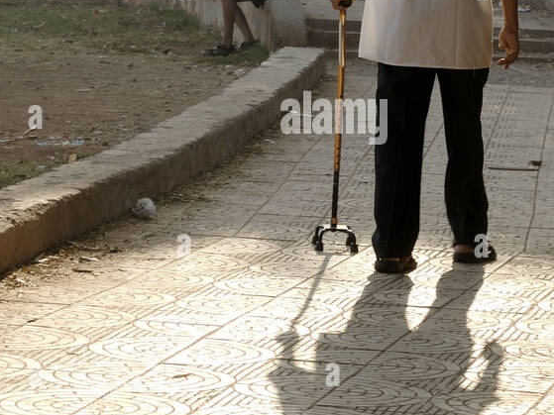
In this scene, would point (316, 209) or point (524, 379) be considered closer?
point (524, 379)

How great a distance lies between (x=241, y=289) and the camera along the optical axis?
590 centimetres

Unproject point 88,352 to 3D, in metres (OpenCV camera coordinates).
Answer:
(-0.60, 0.46, 5.04)

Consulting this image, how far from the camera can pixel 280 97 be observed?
32.0 ft

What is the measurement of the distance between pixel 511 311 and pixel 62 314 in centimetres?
160

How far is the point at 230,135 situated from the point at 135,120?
137 centimetres

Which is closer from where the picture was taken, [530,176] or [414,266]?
[414,266]

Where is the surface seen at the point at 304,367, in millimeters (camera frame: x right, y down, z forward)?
(86, 497, 4886)

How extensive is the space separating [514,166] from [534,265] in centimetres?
221

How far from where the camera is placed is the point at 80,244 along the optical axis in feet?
21.7

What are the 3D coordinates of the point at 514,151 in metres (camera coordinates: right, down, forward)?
(1.36, -0.32, 8.97)

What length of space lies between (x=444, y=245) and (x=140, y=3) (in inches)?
437

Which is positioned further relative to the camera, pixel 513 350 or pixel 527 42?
pixel 527 42

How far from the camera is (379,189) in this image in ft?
20.4

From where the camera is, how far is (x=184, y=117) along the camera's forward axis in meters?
8.64

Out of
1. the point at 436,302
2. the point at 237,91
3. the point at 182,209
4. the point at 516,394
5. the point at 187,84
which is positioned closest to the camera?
the point at 516,394

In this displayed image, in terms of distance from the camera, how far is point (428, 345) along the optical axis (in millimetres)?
5175

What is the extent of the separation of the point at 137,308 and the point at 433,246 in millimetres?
1603

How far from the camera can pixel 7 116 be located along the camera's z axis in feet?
32.5

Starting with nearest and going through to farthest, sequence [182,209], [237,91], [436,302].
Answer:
[436,302]
[182,209]
[237,91]

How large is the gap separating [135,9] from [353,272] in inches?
437

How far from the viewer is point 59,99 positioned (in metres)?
10.6

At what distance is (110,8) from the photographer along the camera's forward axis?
1712cm
